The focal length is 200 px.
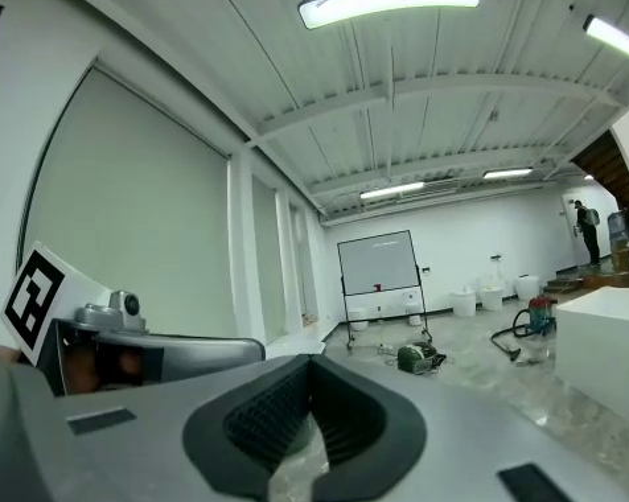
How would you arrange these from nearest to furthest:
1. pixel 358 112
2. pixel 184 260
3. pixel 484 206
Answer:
1. pixel 184 260
2. pixel 358 112
3. pixel 484 206

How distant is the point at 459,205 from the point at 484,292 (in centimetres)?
213.7

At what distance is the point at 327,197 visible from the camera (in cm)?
423.7

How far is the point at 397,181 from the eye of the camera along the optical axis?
12.588 feet

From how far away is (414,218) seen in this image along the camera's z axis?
4539mm

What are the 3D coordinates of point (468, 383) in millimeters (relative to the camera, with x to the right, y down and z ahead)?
(1388, 1183, 1330)

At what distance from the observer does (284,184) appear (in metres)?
3.123

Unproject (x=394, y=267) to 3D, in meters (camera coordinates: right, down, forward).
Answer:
(1.309, 0.269, 3.141)

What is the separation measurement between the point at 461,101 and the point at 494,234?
3.573m

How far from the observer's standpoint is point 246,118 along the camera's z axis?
1.842 metres

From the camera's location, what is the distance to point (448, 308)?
160.41 inches

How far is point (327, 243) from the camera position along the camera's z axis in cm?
511.5

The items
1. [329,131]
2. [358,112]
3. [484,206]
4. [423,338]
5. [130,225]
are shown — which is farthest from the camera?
[484,206]

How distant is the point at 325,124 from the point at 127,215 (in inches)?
90.69

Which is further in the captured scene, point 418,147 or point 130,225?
point 418,147

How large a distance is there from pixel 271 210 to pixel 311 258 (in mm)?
1242

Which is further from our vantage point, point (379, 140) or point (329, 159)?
point (329, 159)

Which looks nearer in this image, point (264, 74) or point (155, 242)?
point (155, 242)

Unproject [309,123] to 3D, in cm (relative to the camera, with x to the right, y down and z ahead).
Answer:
(-4.6, -141.8, 200.3)

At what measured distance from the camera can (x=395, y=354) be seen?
8.080ft

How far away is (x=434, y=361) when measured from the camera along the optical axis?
1813mm

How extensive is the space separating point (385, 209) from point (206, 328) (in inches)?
166.34

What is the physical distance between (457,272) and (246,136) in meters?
4.986
